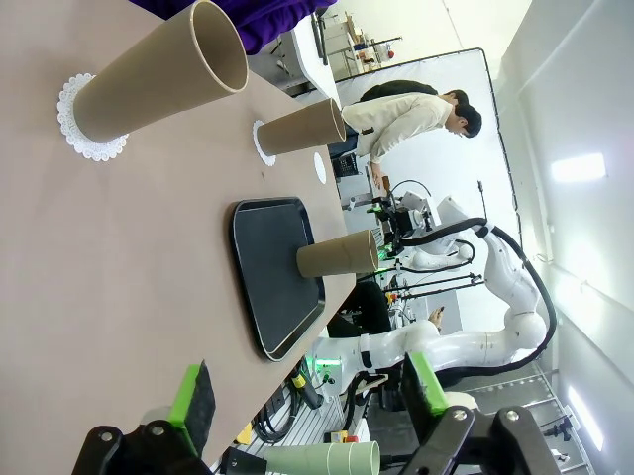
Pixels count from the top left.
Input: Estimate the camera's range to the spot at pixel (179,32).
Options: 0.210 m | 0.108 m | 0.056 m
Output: 0.210 m
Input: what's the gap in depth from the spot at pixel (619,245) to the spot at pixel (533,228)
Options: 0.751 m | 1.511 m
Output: 1.511 m
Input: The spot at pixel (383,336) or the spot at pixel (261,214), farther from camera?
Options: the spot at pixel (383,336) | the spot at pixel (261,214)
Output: the spot at pixel (383,336)
